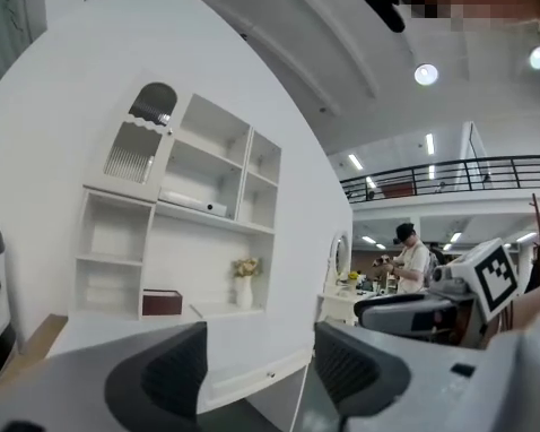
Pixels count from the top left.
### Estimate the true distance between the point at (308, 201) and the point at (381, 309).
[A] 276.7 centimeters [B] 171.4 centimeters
B

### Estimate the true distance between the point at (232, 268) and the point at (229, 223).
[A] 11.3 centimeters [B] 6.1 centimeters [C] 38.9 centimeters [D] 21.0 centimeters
C

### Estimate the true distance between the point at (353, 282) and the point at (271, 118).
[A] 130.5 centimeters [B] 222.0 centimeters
B

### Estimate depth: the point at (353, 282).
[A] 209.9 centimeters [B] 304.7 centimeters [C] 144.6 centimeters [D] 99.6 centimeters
A

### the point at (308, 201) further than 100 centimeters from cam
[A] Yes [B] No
A

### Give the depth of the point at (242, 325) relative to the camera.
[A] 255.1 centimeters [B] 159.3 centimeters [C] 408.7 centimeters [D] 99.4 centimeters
D

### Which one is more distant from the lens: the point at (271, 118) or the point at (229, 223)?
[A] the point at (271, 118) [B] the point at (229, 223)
A

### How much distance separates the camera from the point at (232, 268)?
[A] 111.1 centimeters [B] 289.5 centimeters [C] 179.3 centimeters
A

